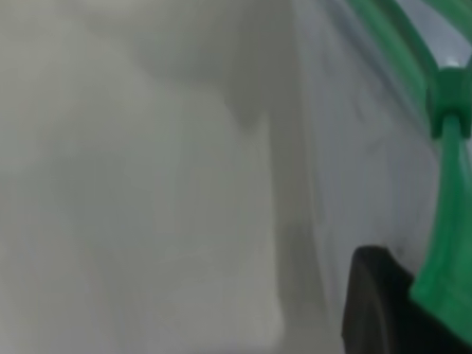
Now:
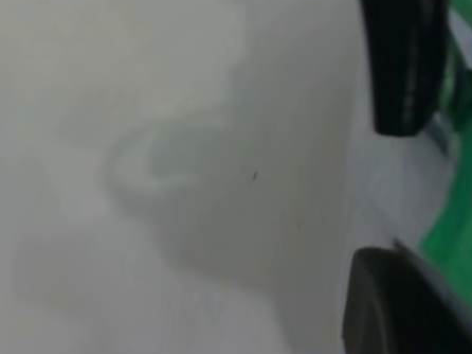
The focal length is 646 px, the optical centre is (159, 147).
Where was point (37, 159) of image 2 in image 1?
out of view
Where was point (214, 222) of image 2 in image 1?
[154, 27]
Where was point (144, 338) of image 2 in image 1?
[84, 144]
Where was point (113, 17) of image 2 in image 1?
out of view
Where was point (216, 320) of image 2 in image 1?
[157, 122]
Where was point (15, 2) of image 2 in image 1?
out of view
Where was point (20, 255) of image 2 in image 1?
out of view
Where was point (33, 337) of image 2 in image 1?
out of view
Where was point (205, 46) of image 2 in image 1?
out of view
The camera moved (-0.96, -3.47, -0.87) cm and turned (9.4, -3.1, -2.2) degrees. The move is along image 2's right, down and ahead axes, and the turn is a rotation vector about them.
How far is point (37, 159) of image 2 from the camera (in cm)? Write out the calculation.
Same point in image 1: out of view, so can't triangulate
Depth ≈ 28.7 cm
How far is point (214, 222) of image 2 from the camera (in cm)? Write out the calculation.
Same point in image 1: (154, 27)
Lens distortion: small
Without the rotation = (154, 27) rotated by (-9.4, 3.1, 2.2) degrees = (191, 135)
Shift in y = 135 - 222 = -87 px
Pixels from centre = 135 - 147 = -12 px
Depth = (focal length * move down - pixels from centre * move ahead) / shift = (646 * (-3.47) - (-12) * (-0.87)) / (-87) = (-2241.62 - 10.44) / (-87) = -2252.06 / (-87) = 25.9 cm
